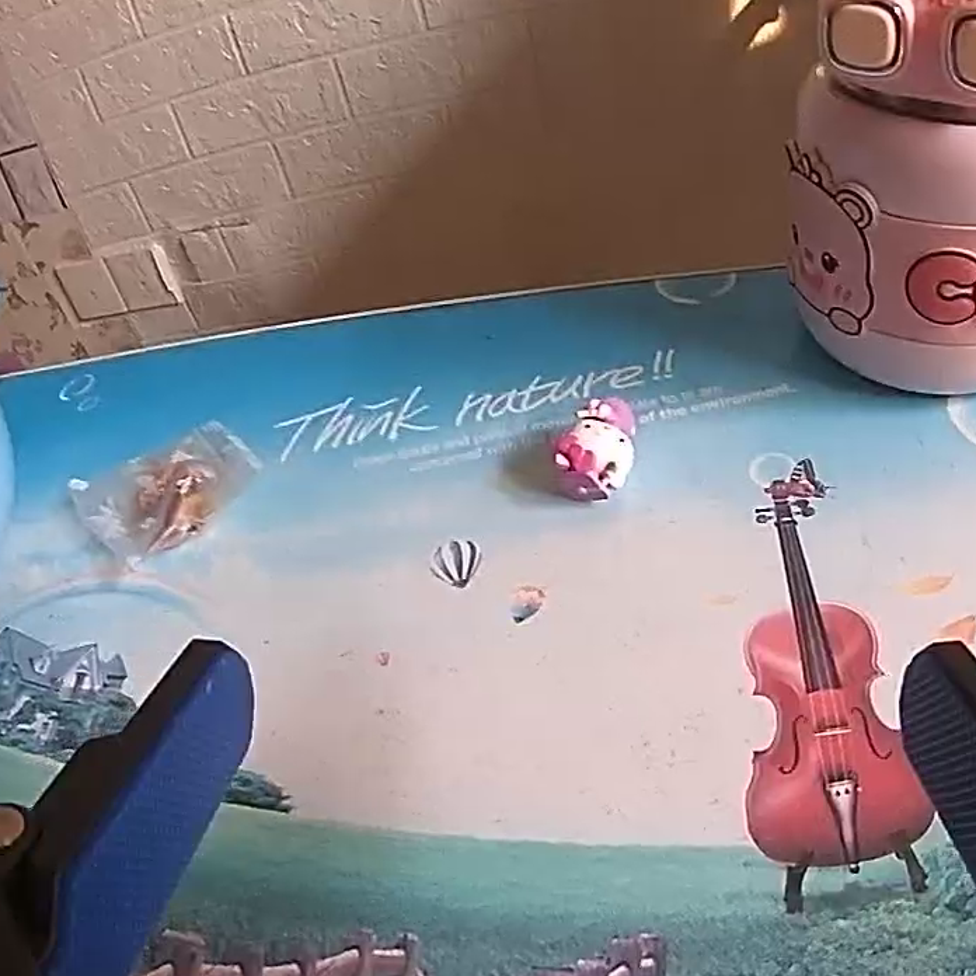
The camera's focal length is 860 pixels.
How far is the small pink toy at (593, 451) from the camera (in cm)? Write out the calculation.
True span ≈ 3.4 cm
Endpoints: (593, 397), (593, 499)
Span in the image = 499 - 397 = 102 px
Depth = focal length * true span / span in the image = 860 * 3.4 / 102 = 28.7 cm
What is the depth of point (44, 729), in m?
0.227
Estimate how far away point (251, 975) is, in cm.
16.4
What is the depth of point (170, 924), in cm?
17.5
